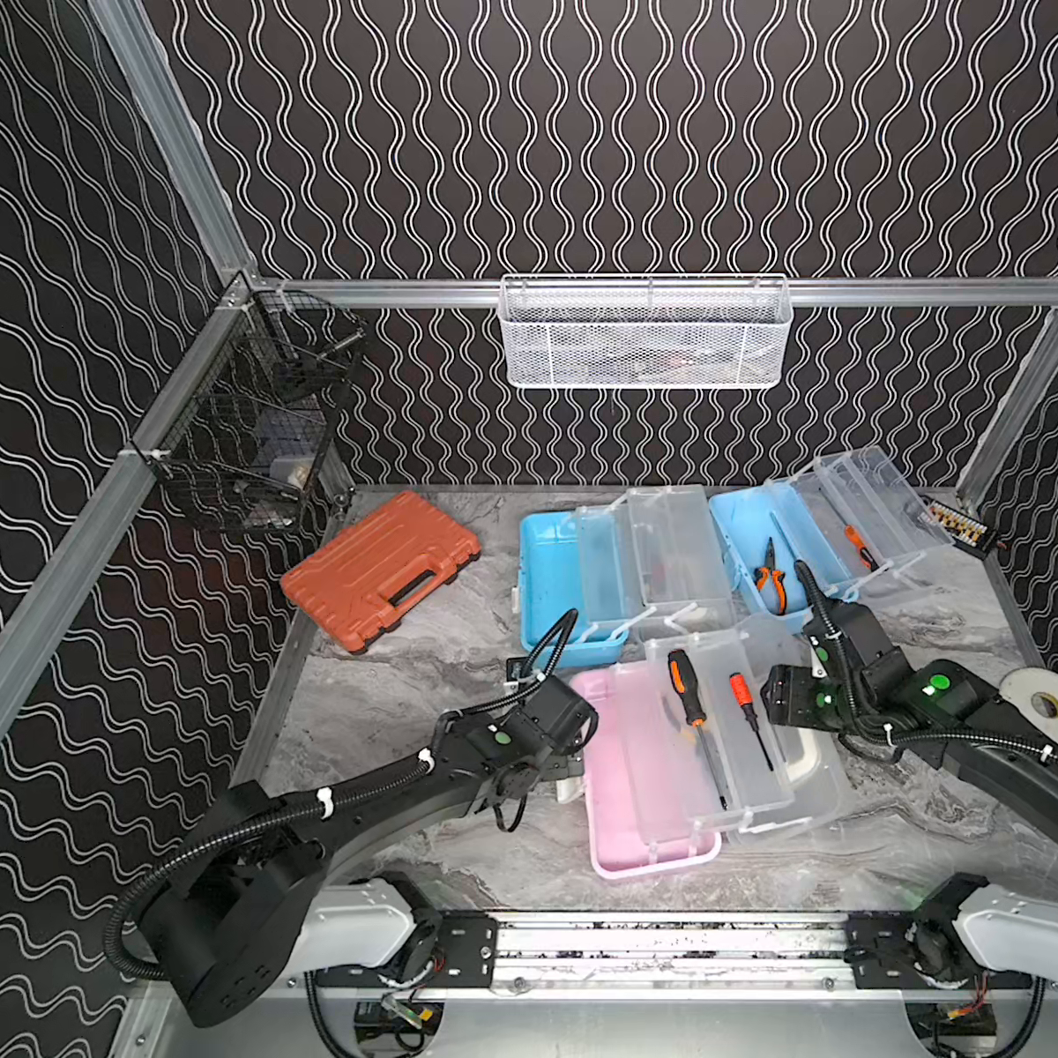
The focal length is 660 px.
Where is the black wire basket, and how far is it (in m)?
(257, 418), 0.968 m
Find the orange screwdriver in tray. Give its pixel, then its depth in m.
(850, 532), 1.035 m
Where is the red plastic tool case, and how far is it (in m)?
(360, 584), 1.028 m
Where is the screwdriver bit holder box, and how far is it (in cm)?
(969, 532), 113.6 cm
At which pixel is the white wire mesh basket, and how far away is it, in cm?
(616, 324), 60.8 cm
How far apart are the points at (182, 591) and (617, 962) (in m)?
0.688
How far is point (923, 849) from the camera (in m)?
0.835
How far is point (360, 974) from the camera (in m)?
0.741
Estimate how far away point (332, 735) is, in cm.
92.9
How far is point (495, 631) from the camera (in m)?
1.032
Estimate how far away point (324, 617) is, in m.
0.990
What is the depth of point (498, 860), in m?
0.826
